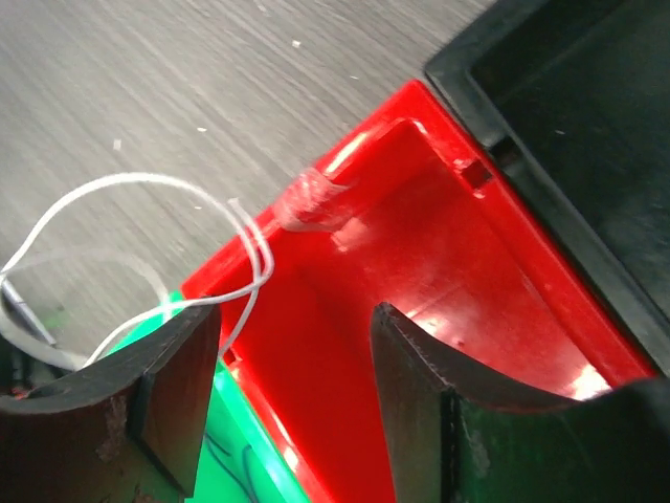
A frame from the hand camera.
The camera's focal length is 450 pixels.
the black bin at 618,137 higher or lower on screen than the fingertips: Higher.
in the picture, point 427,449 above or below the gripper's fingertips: Below.
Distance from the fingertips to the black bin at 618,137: 14.2 centimeters.
